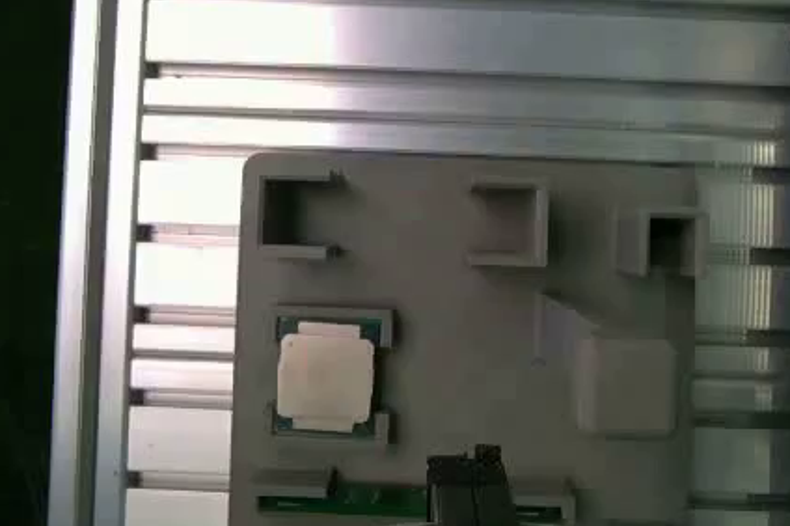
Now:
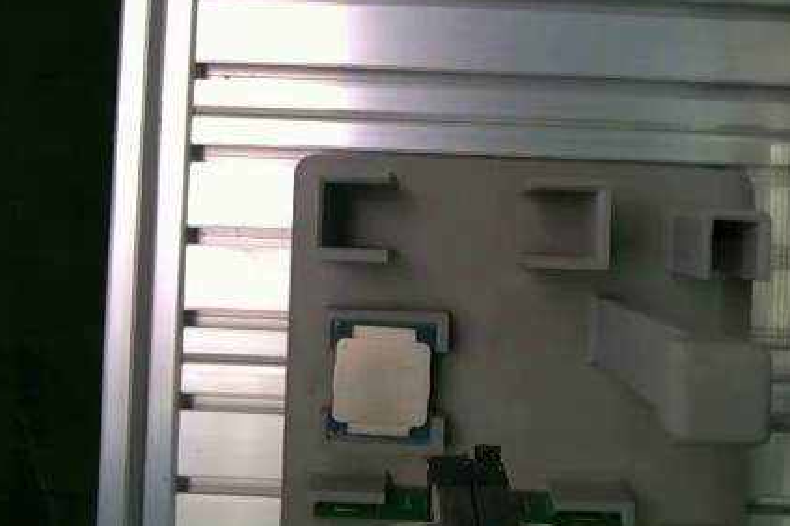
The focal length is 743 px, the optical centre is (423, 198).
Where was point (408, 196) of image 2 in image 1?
[356, 194]
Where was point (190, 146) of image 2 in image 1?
[141, 144]
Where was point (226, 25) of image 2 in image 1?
[177, 24]
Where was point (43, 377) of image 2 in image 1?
[29, 376]
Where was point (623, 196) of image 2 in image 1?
[569, 194]
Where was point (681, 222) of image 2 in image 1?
[622, 220]
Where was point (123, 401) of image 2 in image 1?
[74, 397]
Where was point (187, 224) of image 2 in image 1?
[137, 222]
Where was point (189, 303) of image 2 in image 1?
[139, 299]
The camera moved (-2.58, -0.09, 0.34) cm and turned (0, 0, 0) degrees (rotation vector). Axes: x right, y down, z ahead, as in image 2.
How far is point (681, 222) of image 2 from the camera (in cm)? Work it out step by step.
Match in image 1: (622, 220)
Lens distortion: small
Corrected for the turn = (622, 220) rotated by (0, 0, 0) degrees = (622, 220)
Parallax in x = 622 - 681 = -59 px
Pixels from centre = 622 - 423 = 199 px
Depth = (focal length · move right - pixels from centre · move ahead) / parallax = (743 · (-2.58) - 199 · 0.34) / (-59) = (-1916.94 - 67.66) / (-59) = -1984.6 / (-59) = 33.6 cm
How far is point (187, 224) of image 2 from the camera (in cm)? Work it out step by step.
Match in image 1: (137, 222)
Lens distortion: small
Corrected for the turn = (137, 222) rotated by (0, 0, 0) degrees = (137, 222)
Parallax in x = 137 - 187 = -50 px
Pixels from centre = 137 - 423 = -286 px
Depth = (focal length · move right - pixels from centre · move ahead) / parallax = (743 · (-2.58) - (-286) · 0.34) / (-50) = (-1916.94 - (-97.24)) / (-50) = -1819.7 / (-50) = 36.4 cm
